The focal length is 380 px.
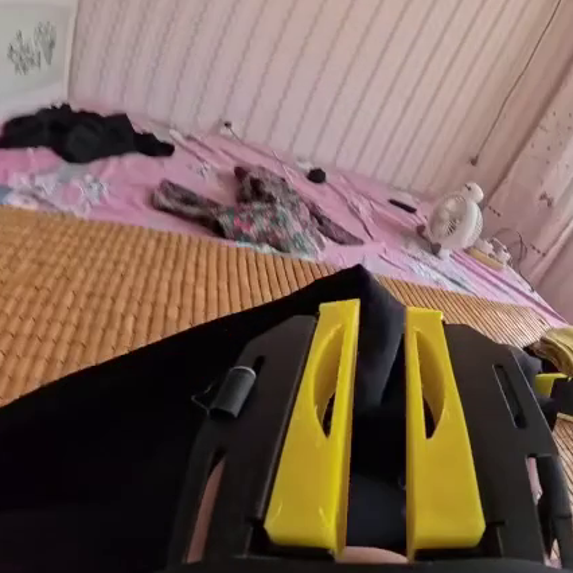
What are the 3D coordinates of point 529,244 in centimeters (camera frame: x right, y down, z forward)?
(136.3, -26.0, 183.7)

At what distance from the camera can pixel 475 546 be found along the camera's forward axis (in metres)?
0.052

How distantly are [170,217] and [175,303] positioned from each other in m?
0.343

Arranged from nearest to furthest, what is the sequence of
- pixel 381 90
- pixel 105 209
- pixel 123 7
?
pixel 105 209 → pixel 123 7 → pixel 381 90

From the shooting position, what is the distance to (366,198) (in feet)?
5.528

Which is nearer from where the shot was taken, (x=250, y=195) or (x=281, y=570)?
(x=281, y=570)

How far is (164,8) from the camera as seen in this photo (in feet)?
4.835

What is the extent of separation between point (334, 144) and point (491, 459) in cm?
208.6

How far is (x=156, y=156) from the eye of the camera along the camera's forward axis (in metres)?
1.316

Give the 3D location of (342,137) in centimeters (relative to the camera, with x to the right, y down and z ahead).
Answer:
(27.5, -80.8, 195.7)

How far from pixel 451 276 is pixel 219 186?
864 mm

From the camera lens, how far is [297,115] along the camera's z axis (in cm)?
186.3

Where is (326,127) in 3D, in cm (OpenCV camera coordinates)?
(18.1, -84.6, 191.5)

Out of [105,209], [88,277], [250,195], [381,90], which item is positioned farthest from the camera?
[381,90]

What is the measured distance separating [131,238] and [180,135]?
94.7 centimetres

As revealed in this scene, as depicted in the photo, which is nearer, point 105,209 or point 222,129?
point 105,209

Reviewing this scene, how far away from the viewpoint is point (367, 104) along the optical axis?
185.9 centimetres

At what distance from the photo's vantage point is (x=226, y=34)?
158.8 centimetres

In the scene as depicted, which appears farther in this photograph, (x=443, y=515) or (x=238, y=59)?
(x=238, y=59)

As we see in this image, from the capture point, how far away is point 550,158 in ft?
5.960

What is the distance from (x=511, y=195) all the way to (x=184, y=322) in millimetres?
2176

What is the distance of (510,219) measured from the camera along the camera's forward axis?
2011mm

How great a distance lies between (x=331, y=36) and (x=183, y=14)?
0.718 metres
